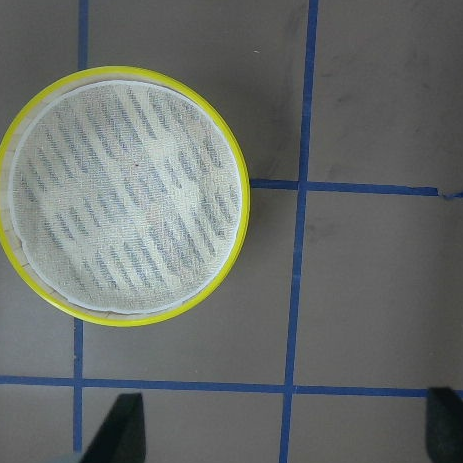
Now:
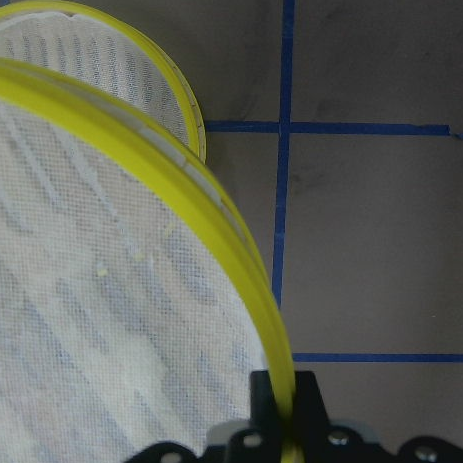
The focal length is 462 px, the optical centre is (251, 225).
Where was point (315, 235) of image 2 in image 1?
[327, 277]
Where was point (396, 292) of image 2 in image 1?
[397, 330]
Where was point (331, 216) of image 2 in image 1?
[340, 261]
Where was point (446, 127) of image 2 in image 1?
[435, 189]
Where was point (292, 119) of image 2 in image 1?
[309, 179]
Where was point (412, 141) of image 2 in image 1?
[407, 200]
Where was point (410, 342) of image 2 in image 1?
[410, 378]
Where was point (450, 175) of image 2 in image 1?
[440, 229]
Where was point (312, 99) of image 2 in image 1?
[325, 163]
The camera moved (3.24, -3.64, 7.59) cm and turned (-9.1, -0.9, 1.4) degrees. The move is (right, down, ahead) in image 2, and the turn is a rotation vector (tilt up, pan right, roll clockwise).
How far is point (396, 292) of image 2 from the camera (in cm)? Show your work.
Match in image 1: (397, 330)
Lens distortion: small
With the camera's turn undone = (397, 330) rotated by (9.1, 0.9, -1.4) degrees = (403, 252)
Disparity in y = 252 − 292 = -40 px
Pixels from centre = 252 − 225 = 27 px
Depth = (focal length × move down − pixels from centre × move ahead) ÷ disparity = (462 × (-3.64) − 27 × 7.59) ÷ (-40) = (-1681.68 − 204.93) ÷ (-40) = -1886.61 ÷ (-40) = 47.2 cm
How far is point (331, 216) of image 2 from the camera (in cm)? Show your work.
Match in image 1: (340, 261)
Lens distortion: small
With the camera's turn undone = (340, 261) rotated by (9.1, 0.9, -1.4) degrees = (348, 185)
Disparity in y = 185 − 216 = -31 px
Pixels from centre = 185 − 225 = -40 px
Depth = (focal length × move down − pixels from centre × move ahead) ÷ disparity = (462 × (-3.64) − (-40) × 7.59) ÷ (-31) = (-1681.68 − (-303.6)) ÷ (-31) = -1378.08 ÷ (-31) = 44.5 cm
